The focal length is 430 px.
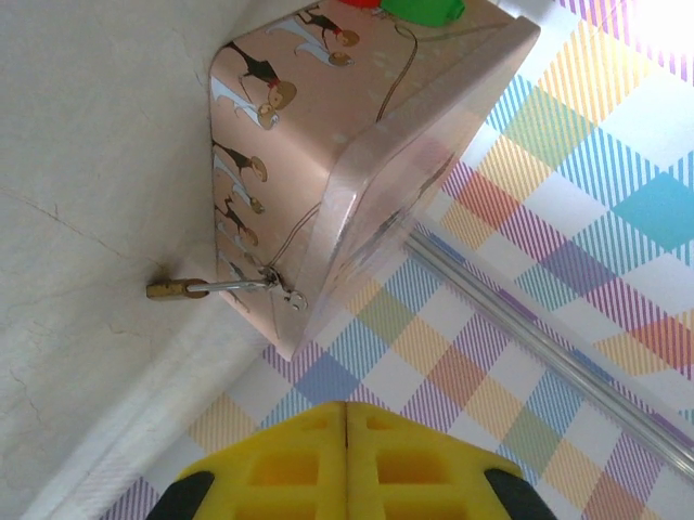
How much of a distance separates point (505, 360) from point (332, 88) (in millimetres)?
792

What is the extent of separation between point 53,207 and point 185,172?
66 mm

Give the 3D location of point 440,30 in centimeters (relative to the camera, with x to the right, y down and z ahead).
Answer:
(5.1, -11.7, 21.4)

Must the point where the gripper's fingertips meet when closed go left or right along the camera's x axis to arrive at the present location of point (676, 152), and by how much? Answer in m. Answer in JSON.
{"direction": "right", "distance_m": 0.363}

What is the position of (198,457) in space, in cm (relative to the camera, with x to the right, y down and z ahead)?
(-23.5, 32.6, 70.2)

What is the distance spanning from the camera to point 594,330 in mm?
741

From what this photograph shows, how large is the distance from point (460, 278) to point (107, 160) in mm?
785

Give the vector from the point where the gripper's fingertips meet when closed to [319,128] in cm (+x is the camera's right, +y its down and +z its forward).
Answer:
(-0.9, -8.7, 7.2)

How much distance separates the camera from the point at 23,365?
0.214m

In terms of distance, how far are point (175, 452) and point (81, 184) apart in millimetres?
660

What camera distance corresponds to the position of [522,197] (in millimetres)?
645

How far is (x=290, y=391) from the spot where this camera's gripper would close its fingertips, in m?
0.706

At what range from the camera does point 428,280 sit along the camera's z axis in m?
0.889

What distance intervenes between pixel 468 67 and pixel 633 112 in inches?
14.59

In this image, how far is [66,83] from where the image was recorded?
133 millimetres

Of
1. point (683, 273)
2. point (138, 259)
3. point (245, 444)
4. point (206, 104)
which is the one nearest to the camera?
point (245, 444)

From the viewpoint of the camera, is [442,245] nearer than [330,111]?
No

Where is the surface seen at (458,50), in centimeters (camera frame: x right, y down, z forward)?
(5.8, -10.4, 20.9)

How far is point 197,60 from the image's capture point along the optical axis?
0.169 meters

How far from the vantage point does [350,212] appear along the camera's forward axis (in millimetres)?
173

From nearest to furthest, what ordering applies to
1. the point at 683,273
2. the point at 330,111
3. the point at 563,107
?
the point at 330,111 → the point at 563,107 → the point at 683,273

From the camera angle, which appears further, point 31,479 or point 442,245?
point 442,245

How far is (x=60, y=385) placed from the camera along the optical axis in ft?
0.846

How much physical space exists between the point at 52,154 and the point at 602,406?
96.1 cm

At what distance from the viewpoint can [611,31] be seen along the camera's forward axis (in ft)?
1.375

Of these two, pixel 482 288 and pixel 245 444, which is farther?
pixel 482 288

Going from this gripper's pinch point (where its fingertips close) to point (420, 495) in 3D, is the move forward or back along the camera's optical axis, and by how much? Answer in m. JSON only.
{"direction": "back", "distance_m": 0.035}
